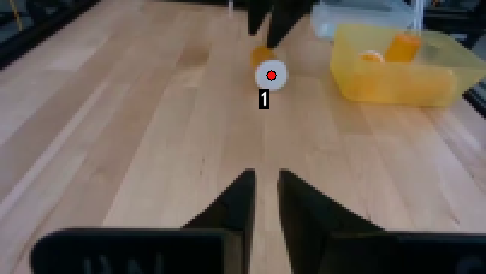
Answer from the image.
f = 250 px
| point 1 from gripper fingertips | 27cm |
